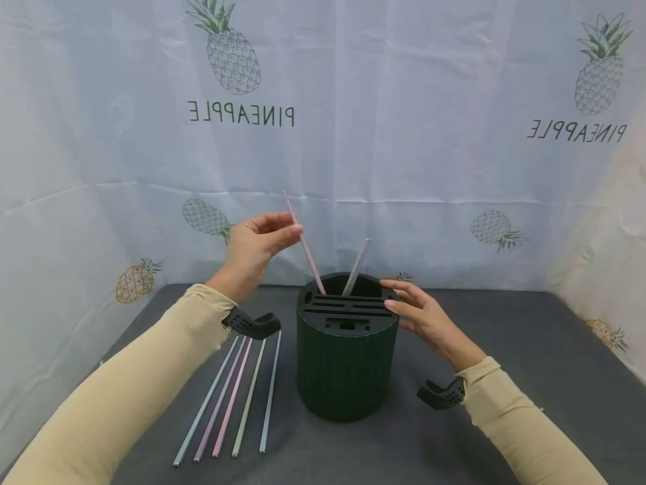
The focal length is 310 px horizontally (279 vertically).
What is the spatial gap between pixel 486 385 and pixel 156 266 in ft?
2.435

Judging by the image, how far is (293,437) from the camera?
47.3 centimetres

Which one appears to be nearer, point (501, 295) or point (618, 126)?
point (618, 126)

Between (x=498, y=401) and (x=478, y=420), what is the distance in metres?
0.037

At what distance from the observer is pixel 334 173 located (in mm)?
582

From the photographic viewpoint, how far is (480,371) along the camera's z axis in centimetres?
36.1

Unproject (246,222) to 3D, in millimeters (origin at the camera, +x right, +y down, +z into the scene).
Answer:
(-100, -29, 419)

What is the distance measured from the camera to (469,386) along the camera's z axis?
0.362m

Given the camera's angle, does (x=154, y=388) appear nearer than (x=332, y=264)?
Yes

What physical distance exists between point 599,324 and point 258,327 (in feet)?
2.424

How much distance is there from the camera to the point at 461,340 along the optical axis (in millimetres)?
386

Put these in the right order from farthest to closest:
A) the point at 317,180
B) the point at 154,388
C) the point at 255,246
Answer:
the point at 317,180
the point at 255,246
the point at 154,388

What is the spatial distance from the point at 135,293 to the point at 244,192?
1.417 ft

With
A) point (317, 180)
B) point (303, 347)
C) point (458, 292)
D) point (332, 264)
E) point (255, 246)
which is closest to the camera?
point (255, 246)

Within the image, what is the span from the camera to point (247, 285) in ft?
1.283

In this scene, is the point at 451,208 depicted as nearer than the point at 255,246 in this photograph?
No

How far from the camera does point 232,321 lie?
1.194ft

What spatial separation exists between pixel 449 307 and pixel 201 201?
62.2 centimetres

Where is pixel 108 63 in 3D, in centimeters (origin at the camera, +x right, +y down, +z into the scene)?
(-34.8, -32.4, 53.5)

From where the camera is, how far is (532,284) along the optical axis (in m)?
0.758

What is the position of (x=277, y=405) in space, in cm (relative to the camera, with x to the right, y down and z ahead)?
(-7.3, 29.4, 51.2)

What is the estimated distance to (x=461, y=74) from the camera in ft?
1.635

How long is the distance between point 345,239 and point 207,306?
37.2 cm
